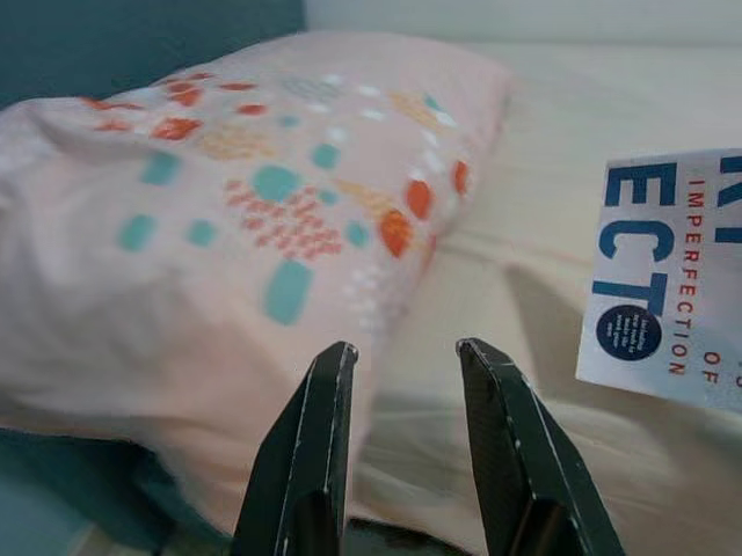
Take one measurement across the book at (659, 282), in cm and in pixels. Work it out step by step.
Physical span ≈ 14.3 cm
Opposite edges: (659, 155), (659, 396)
Span in the image = 396 - 155 = 241 px
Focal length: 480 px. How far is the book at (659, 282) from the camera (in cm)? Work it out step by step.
Depth = focal length * physical span / span in the image = 480 * 14.3 / 241 = 28.5 cm
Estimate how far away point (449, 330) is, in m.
0.372
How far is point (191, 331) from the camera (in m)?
0.256
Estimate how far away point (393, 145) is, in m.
0.371
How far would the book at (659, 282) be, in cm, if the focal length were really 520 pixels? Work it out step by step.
Depth = focal length * physical span / span in the image = 520 * 14.3 / 241 = 30.9 cm
